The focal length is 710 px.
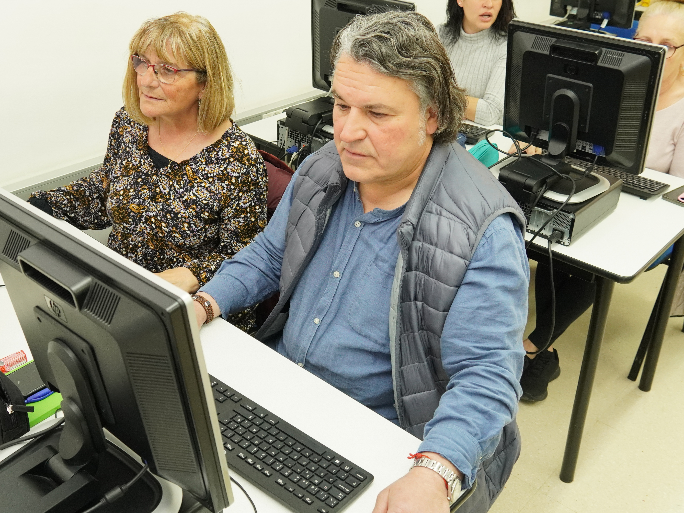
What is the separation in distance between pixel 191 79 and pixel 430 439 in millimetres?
1092

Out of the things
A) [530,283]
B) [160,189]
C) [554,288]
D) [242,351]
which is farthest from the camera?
[530,283]

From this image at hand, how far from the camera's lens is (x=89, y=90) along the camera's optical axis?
2.50m

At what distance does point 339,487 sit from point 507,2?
2556mm

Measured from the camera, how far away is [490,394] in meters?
1.18

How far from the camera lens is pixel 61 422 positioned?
1088 mm

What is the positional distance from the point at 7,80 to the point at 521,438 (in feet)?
6.57

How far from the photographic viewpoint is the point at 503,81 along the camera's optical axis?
2.94m

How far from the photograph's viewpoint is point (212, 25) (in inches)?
90.5

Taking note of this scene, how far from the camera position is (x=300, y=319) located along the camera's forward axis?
147 centimetres

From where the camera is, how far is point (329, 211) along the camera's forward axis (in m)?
1.46

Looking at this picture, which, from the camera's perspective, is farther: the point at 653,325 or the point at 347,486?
the point at 653,325

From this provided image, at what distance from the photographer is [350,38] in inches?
50.9

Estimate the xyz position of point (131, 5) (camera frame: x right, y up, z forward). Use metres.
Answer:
(-0.75, 0.89, 2.50)

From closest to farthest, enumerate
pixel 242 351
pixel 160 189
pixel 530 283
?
pixel 242 351, pixel 160 189, pixel 530 283

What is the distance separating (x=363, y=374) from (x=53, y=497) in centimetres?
63

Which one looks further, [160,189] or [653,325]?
[653,325]

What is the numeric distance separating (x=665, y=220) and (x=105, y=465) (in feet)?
5.50

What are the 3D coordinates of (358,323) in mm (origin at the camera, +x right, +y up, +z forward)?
(32, -130, 1380)

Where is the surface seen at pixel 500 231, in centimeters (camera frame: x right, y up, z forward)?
(28, 4, 126)

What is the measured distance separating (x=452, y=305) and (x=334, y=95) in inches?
18.2

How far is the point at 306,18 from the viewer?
10.4 ft

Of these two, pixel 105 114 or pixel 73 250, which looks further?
pixel 105 114
